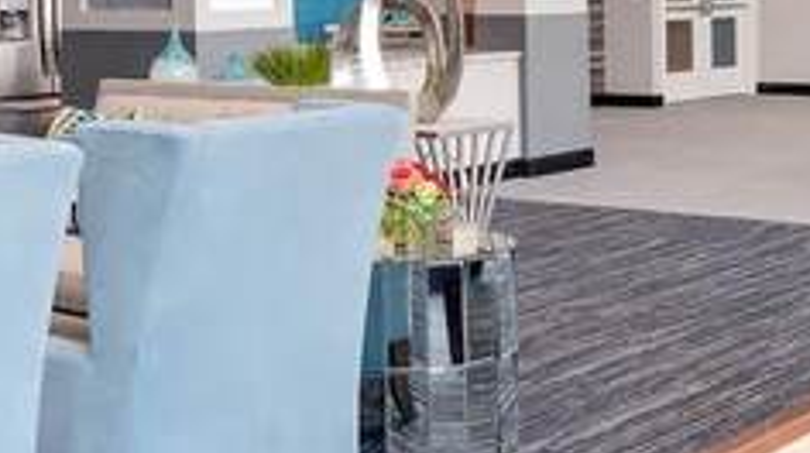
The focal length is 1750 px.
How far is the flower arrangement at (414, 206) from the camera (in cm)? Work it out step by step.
Endpoints: (416, 158), (402, 255)
Actual size ~ 25.3 cm
Size in the image = sqrt((416 - 402)**2 + (255 - 158)**2) = 98 px
Distance from the camera = focal length * actual size / size in the image = 1750 * 25.3 / 98 = 451.8 cm
